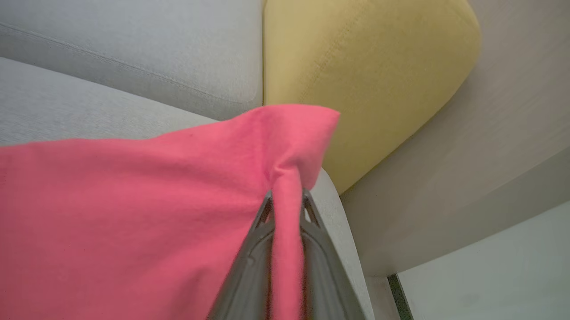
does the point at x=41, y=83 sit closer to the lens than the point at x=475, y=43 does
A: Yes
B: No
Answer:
A
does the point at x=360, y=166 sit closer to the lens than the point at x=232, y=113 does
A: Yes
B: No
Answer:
B
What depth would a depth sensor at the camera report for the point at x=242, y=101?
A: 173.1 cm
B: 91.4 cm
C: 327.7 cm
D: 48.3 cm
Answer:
D
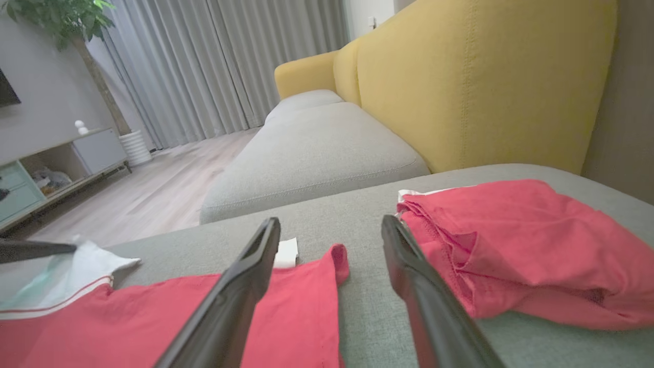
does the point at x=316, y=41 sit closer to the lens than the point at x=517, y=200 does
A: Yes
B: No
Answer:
B
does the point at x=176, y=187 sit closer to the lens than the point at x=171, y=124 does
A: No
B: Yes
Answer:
B
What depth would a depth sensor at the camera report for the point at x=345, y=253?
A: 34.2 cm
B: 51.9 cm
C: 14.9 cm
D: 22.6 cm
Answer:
D
